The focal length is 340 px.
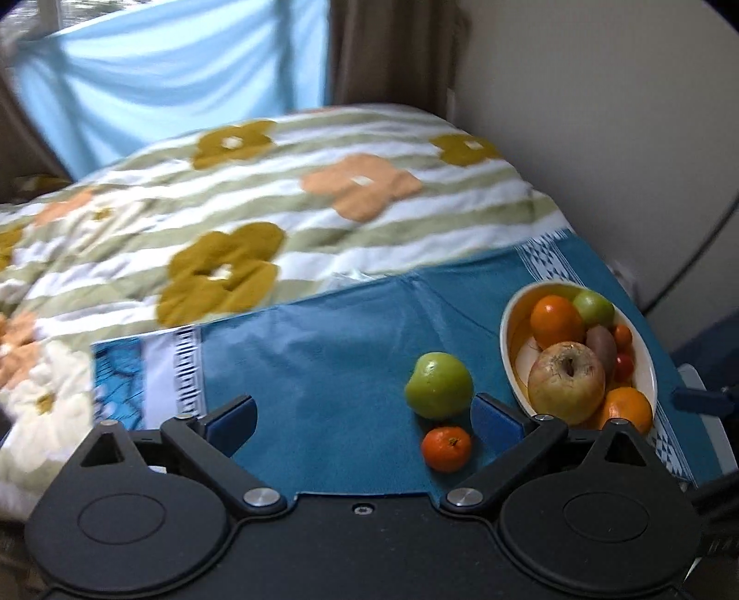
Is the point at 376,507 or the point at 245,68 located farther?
the point at 245,68

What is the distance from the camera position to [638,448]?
6.9 cm

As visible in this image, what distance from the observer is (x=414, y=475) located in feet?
0.849

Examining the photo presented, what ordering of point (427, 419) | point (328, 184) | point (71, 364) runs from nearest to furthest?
point (427, 419), point (71, 364), point (328, 184)

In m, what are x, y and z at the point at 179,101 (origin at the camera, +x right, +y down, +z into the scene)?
(-0.756, -0.897, 1.053)

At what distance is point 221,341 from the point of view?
325 mm

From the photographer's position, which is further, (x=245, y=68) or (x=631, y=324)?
(x=245, y=68)

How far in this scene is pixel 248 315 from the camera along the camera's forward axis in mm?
345

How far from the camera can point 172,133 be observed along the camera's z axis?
44.84 inches

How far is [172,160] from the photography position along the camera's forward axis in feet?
2.912

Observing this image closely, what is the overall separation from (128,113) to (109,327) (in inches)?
41.88

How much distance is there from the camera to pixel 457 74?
1.140 meters

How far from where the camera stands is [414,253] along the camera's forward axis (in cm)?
69.8

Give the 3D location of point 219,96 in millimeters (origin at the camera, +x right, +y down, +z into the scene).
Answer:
(-599, -929, 1119)

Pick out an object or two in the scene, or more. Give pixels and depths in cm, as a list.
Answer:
- green apple (438,386): 25.8 cm
- bowl (507,322): 30.8 cm

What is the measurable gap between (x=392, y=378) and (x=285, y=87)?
56.62 inches

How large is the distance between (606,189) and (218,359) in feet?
3.430

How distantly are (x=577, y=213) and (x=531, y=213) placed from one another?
29.9 centimetres
